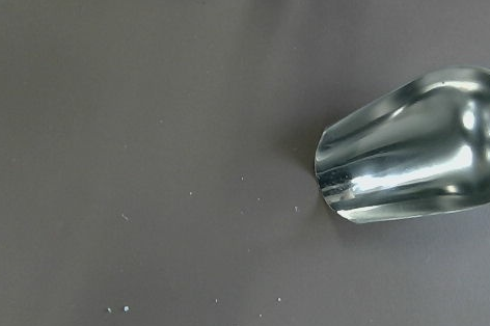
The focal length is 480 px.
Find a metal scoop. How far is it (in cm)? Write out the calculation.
Pixel: (443, 143)
Edge pixels: (470, 68), (487, 201)
Span in pixels = √((487 − 470)² + (201 − 68)²) = 134 px
Actual span ≈ 9.2 cm
Distance from the camera = focal length × actual span ÷ span in pixels = 480 × 9.2 ÷ 134 = 33.0 cm
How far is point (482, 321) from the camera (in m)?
0.339
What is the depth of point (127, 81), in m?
0.350
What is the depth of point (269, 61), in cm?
36.2
